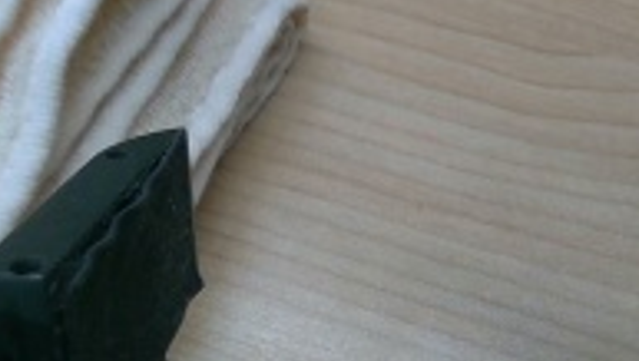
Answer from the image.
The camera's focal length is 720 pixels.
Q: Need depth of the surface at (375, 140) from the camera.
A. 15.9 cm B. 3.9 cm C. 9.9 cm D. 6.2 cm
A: A.
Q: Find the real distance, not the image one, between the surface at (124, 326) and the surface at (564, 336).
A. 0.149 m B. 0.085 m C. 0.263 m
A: B.
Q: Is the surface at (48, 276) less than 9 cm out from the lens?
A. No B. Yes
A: B.
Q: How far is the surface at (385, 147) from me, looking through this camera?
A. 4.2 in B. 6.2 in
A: B.
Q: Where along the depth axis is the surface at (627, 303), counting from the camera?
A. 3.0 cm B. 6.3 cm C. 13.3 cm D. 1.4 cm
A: C.
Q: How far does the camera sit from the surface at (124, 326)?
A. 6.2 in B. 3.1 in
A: B.
